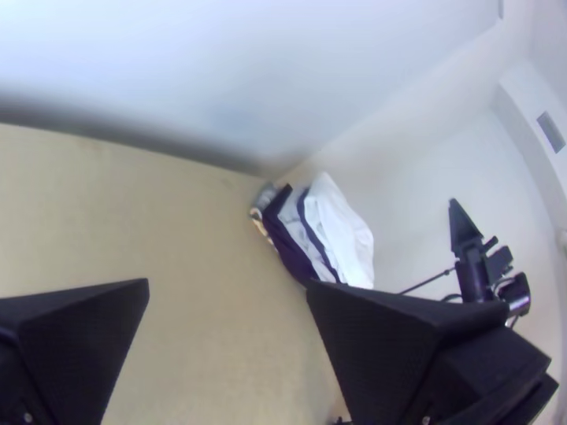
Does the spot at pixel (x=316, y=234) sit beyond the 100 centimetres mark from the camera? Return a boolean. false
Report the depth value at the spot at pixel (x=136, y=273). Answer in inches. 12.5
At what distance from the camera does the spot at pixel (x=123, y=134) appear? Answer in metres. 0.566
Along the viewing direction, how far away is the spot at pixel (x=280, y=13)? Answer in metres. 0.457
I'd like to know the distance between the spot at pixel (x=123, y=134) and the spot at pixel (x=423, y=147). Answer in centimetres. 173.6
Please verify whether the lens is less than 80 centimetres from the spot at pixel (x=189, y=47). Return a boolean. true
